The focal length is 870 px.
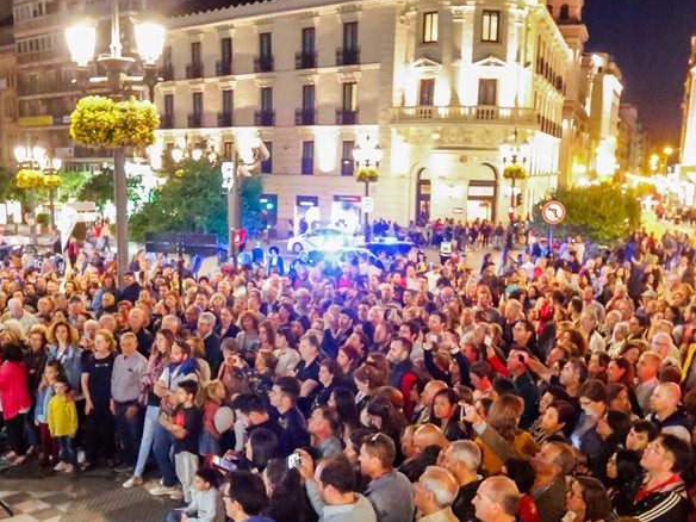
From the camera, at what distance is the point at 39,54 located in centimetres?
5521

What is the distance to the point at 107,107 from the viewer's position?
403 inches

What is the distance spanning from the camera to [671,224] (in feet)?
146

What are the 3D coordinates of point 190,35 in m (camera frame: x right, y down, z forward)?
(-8.38, -11.55, 47.38)

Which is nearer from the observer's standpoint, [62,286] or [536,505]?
[536,505]

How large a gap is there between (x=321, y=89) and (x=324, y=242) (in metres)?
19.1

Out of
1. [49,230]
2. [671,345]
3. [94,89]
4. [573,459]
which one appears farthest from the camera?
[49,230]

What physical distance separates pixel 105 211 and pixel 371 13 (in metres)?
15.1

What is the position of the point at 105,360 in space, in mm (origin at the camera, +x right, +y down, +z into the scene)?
(-2593, 1072, 9109)

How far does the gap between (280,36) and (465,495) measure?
135 feet

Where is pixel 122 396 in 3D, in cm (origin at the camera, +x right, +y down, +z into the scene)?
(-240, 144, 901)

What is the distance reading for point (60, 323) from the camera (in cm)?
947

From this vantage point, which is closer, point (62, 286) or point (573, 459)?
point (573, 459)

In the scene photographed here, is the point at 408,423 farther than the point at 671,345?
No

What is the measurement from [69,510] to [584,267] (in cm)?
1391

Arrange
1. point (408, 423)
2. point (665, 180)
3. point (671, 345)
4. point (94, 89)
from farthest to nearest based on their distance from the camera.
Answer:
point (665, 180) > point (94, 89) > point (671, 345) > point (408, 423)

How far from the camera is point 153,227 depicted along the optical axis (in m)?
27.5

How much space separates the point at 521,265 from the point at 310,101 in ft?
78.9

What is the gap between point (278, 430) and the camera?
21.3 ft

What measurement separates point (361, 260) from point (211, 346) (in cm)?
1306

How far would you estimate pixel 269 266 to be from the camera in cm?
1918

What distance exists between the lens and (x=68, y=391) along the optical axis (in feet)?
29.8

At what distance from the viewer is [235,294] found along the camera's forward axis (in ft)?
42.9
